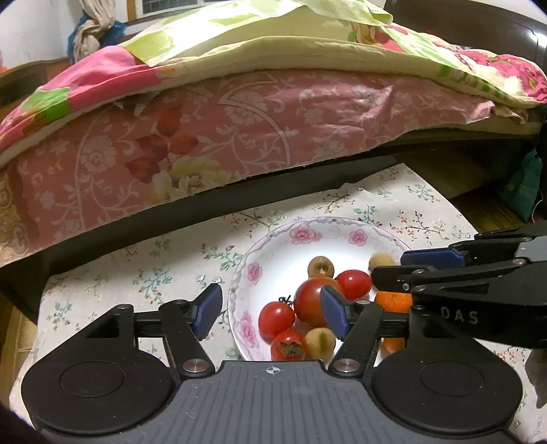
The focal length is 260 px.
The distance from the camera to the surface at [232, 40] comes out to 8.4 inches.
The image puts the small persimmon at [288, 346] at a depth of 6.3 inches.
Judging by eye, the large tomato at [309, 301] is 7.2 inches from the camera.
The distance between the lens and the surface at [419, 318] is 3.2 inches.
